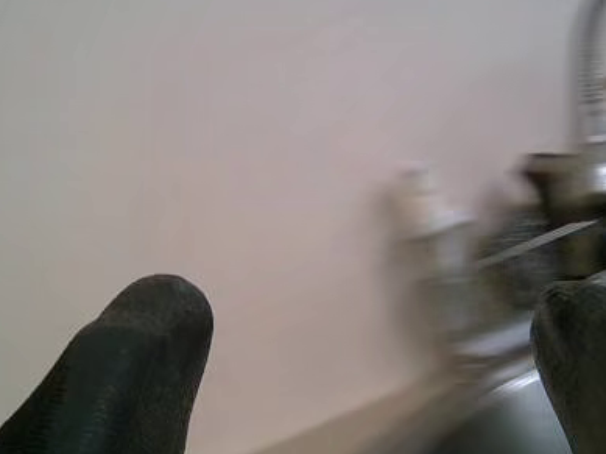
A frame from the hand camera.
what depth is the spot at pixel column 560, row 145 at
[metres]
0.590m
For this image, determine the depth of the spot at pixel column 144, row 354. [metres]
0.074m
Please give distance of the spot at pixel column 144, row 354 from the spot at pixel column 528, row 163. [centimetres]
51.0cm
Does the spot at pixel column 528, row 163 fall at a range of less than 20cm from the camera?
no
